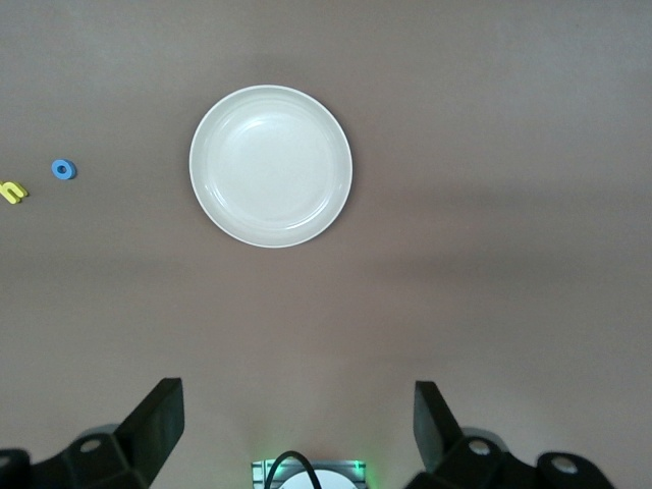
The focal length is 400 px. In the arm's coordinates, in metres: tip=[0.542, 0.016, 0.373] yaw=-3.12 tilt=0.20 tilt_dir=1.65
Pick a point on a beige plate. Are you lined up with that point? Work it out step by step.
Beige plate: pixel (271, 165)
Going straight down, the gripper lands at: (313, 202)
Offset right in the image ≈ -0.052 m
Offset up in the image ≈ 0.049 m
Image right, in the arm's axes = (cos(yaw), sin(yaw)) = (cos(-3.12), sin(-3.12)) = (-1.000, -0.022)
Image up, in the arm's axes = (-sin(yaw), cos(yaw)) = (0.022, -1.000)
Move = offset right × image right + offset up × image up = -0.052 × (-1.000, -0.022) + 0.049 × (0.022, -1.000) = (0.053, -0.048) m
Goal = tip + move = (0.542, 0.016) + (0.053, -0.048) = (0.595, -0.032) m
Length of the move = √(0.053² + (-0.048)²) = 0.072 m
Lined up (within 0.02 m)? 0.072 ≥ 0.02, so no
